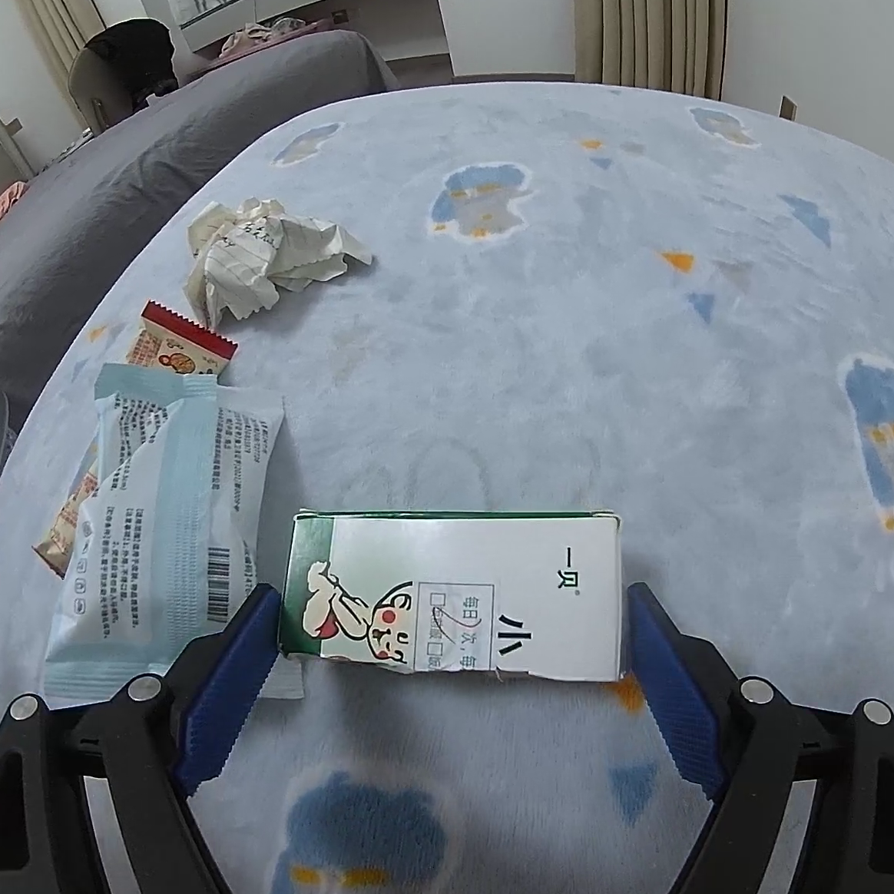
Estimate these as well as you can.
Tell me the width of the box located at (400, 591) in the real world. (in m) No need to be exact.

Probably around 0.04 m.

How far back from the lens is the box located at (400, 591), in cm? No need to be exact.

I'd say 10 cm.

